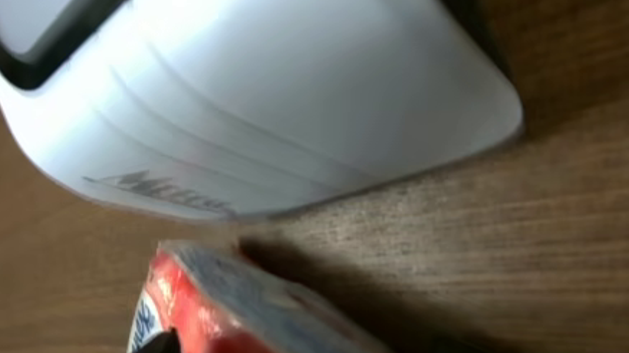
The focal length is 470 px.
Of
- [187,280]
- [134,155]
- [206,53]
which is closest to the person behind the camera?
[206,53]

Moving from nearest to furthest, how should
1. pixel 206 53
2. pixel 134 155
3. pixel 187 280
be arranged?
pixel 206 53 → pixel 134 155 → pixel 187 280

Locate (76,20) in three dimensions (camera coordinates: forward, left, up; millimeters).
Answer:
(74, 38, 25)

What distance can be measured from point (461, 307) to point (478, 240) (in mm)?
15

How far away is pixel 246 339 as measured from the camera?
0.309 feet

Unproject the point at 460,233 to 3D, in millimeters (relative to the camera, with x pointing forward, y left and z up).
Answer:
(99, -31, -12)

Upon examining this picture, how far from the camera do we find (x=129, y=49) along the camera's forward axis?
6.7 cm

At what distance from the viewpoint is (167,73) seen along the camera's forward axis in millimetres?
67

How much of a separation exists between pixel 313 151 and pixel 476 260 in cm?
4.2

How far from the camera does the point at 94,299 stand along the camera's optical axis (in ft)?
0.664

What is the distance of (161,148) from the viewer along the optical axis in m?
0.082

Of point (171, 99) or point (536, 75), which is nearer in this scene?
point (171, 99)

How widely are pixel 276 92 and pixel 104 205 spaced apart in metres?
0.163

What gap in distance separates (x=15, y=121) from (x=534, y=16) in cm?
10.4

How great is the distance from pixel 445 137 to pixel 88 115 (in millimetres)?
63

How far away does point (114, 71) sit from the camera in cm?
7.1

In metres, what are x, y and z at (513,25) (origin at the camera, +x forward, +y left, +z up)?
(0.095, -0.040, 0.031)

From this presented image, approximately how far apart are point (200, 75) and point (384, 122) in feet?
0.101

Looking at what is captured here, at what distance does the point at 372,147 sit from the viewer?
0.086 meters

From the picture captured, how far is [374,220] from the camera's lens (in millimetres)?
113

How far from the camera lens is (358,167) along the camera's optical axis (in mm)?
95

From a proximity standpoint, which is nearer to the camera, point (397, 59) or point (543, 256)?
point (397, 59)

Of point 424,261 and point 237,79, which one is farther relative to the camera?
point 424,261
